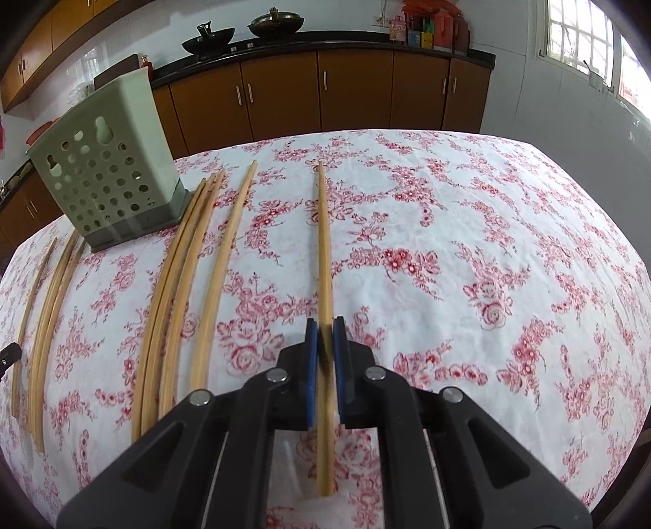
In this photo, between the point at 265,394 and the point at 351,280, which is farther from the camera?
the point at 351,280

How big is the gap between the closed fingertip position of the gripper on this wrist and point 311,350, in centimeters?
3.9

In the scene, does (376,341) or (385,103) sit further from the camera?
(385,103)

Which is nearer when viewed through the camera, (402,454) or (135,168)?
(402,454)

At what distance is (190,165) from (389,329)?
11.87 inches

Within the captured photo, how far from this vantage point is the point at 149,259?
6.74 inches

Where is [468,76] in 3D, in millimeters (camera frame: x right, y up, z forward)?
(906, 1195, 1035)

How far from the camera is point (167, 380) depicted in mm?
109

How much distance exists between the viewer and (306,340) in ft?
0.325

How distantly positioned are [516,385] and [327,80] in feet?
4.542

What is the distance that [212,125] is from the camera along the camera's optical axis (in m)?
1.069

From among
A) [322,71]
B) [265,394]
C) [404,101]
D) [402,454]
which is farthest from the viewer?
[404,101]

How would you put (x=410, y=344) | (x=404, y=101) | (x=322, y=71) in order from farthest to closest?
(x=404, y=101), (x=322, y=71), (x=410, y=344)

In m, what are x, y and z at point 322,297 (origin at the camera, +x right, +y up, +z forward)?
(-0.001, -0.018, 0.143)

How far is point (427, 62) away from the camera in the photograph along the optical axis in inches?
38.63

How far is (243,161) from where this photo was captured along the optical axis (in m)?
0.265

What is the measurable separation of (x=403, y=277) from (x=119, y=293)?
0.704 feet

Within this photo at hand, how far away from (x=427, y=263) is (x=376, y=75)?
136.0cm

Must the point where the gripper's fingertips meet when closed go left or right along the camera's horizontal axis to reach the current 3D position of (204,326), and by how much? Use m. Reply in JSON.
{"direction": "left", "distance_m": 0.071}

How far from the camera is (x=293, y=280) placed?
154 millimetres

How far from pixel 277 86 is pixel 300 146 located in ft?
3.496

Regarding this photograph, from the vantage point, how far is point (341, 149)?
0.897 feet

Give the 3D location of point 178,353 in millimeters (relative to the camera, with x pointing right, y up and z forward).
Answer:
(-86, -51, 123)

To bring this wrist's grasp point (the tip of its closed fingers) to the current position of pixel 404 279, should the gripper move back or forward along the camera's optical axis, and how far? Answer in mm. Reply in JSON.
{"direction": "forward", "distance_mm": 21}

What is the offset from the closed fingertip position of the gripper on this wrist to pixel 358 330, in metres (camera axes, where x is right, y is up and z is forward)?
(0.017, 0.002, 0.002)

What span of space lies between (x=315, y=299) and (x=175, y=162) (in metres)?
0.292

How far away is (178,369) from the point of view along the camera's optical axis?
116 millimetres
